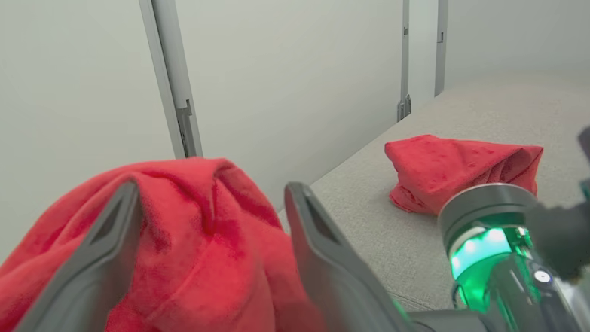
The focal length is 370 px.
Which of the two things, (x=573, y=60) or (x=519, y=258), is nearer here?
(x=519, y=258)

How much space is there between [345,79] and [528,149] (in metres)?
0.816

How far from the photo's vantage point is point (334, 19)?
1.111m

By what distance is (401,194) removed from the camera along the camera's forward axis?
53.2cm

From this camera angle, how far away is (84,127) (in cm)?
55.5

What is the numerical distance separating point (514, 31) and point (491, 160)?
1016 millimetres

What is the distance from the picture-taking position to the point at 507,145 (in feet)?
1.511

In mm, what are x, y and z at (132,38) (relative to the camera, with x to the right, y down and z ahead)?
(-281, -226, 602)

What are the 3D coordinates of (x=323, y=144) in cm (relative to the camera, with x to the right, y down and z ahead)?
(8.8, -6.9, 118.8)

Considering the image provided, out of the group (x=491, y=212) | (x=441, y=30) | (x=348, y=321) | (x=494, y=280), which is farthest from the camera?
(x=441, y=30)

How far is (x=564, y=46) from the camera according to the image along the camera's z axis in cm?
119.5

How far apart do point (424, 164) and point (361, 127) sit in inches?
35.01

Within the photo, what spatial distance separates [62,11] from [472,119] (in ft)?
2.591

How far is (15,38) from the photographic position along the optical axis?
1.479 ft

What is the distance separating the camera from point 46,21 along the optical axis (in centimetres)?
48.1

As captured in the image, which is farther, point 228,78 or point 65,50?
point 228,78

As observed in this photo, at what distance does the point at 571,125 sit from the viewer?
738 mm

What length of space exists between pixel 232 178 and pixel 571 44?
1382 mm

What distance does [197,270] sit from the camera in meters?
0.104

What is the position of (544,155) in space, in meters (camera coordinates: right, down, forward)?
(0.379, -0.016, 0.631)

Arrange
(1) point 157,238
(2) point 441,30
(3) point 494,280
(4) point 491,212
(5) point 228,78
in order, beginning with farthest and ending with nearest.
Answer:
1. (2) point 441,30
2. (5) point 228,78
3. (4) point 491,212
4. (3) point 494,280
5. (1) point 157,238

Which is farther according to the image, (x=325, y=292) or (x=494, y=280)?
(x=494, y=280)

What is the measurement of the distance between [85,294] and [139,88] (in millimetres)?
634
